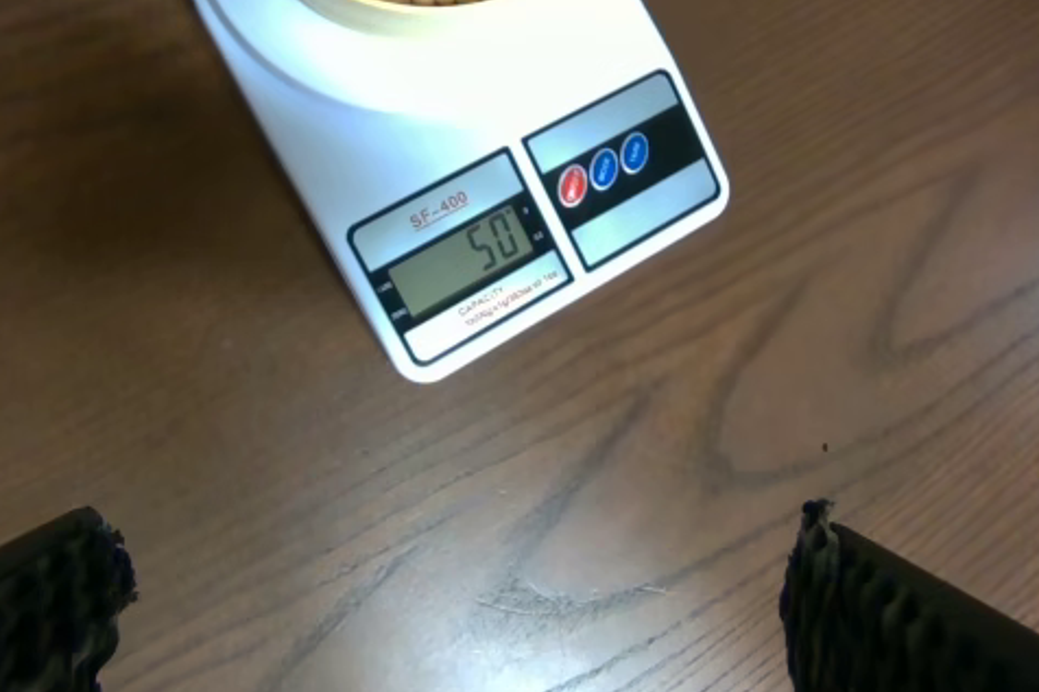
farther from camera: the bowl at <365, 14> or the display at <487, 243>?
That would be the display.
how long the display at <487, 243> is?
Probably 5.1 centimeters.
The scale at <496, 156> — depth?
25.5 centimeters from the camera.
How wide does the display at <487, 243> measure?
Something like 1.9 centimeters.
